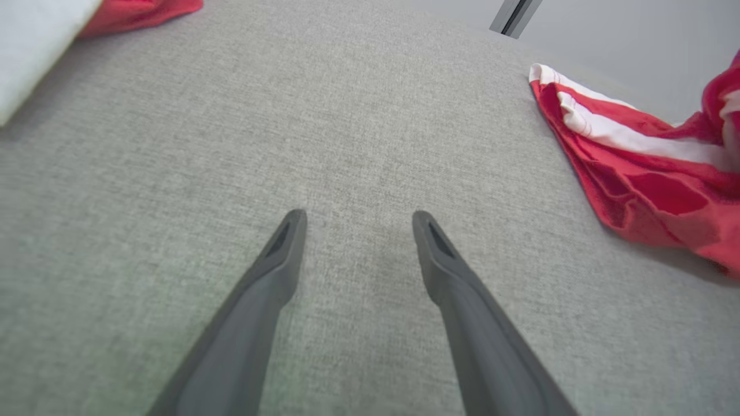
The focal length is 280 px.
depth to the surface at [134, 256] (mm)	91
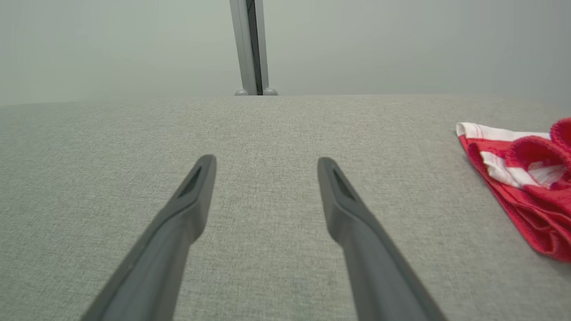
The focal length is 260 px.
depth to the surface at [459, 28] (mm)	558
